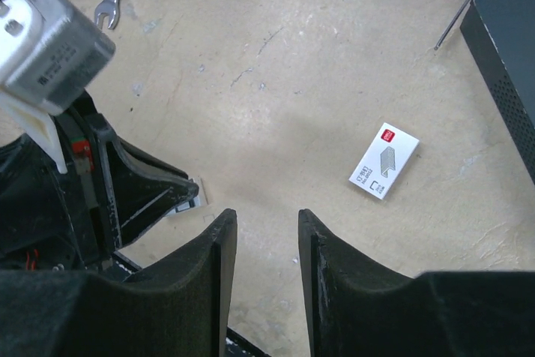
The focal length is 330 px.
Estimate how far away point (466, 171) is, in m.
0.250
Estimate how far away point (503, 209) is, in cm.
24.1
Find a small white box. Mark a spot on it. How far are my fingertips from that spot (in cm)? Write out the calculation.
Where the fingertips would meet: pixel (267, 215), depth ≈ 15.0 cm
Small white box: pixel (393, 145), depth ≈ 25.3 cm
Ahead = object depth − fingertip depth = 25.3 − 15.0 = 10.3 cm
Right of the fingertips ≈ 9.8 cm
Down from the fingertips ≈ -4.4 cm
Total distance = √(ahead² + right² + down²) = √(10.3² + 9.8² + (-4.4)²) = 14.9 cm
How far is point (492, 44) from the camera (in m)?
0.206
